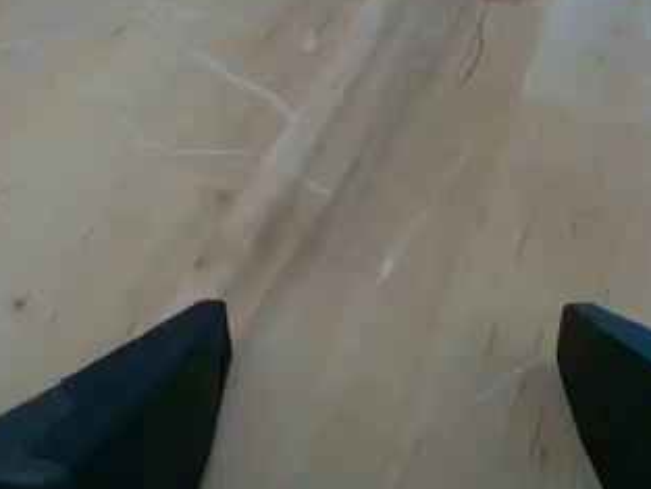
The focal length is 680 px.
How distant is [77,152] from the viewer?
13.5cm

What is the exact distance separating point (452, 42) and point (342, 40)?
27 mm

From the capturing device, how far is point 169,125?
0.463 feet

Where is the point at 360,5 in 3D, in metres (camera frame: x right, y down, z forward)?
(0.009, -0.060, 0.168)

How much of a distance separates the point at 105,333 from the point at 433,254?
60 millimetres

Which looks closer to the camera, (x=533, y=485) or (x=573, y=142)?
(x=533, y=485)

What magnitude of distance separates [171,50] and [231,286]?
2.58 inches

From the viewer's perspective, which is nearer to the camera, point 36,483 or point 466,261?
point 36,483

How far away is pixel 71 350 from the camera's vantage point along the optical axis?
11.1cm

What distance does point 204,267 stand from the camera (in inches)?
4.80

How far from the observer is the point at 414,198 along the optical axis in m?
0.134

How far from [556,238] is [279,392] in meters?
0.061

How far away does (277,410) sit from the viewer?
0.354ft

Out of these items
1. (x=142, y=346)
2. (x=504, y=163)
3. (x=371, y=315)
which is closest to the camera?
(x=142, y=346)

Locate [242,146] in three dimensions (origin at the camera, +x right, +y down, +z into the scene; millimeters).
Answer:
(-17, -20, 139)

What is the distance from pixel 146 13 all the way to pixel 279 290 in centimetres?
8.4

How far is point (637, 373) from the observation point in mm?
80

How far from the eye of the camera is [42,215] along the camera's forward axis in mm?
126

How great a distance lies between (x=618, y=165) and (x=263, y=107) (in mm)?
77

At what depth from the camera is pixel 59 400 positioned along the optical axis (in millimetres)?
71

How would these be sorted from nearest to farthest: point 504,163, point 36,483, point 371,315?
1. point 36,483
2. point 371,315
3. point 504,163

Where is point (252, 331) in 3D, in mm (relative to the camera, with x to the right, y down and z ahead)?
(-12, 15, 115)

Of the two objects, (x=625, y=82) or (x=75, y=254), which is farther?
(x=625, y=82)
